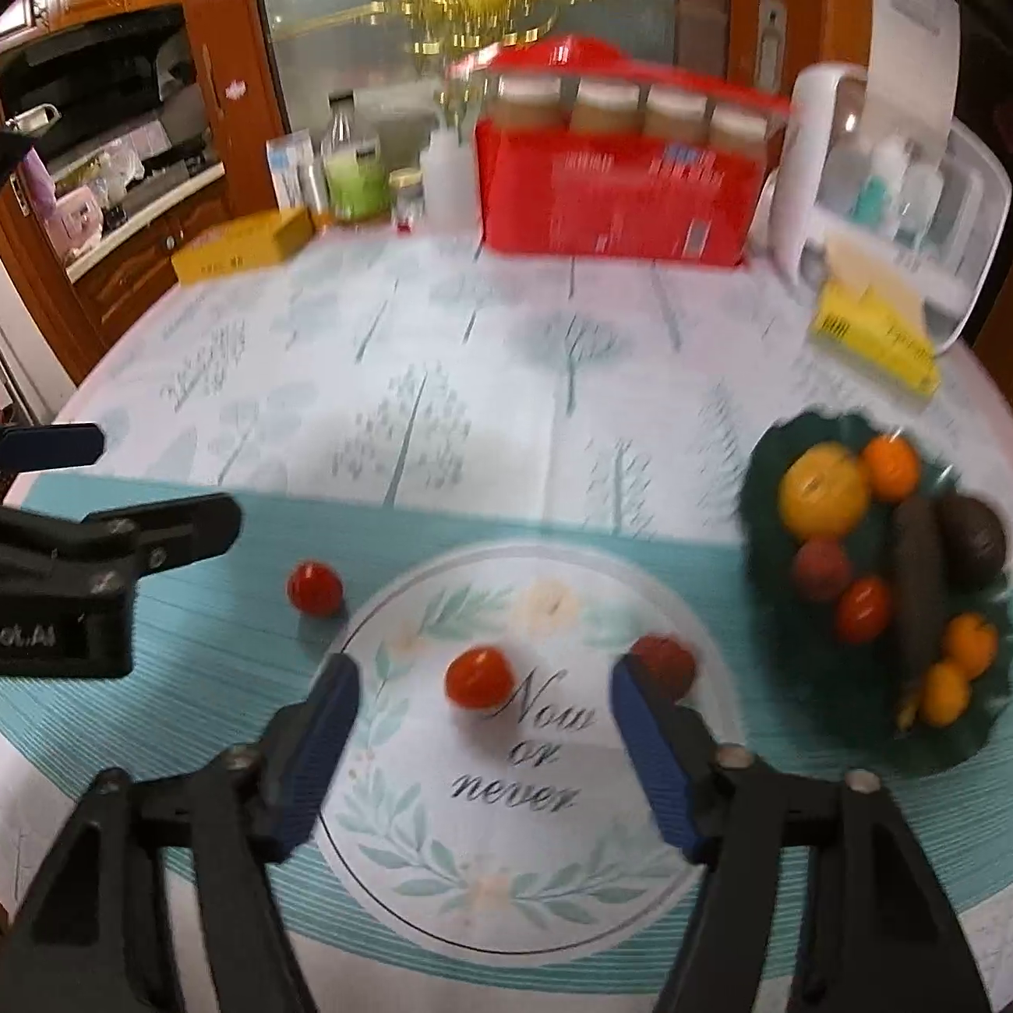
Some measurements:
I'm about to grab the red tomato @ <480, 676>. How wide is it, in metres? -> 0.029 m
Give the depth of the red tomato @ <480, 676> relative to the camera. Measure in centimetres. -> 18.4 cm
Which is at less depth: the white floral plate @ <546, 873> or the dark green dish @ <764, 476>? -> the white floral plate
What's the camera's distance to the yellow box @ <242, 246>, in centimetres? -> 44.8 cm
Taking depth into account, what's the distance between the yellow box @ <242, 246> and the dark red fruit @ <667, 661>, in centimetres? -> 61.1 cm
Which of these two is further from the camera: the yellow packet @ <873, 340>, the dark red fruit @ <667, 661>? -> the yellow packet
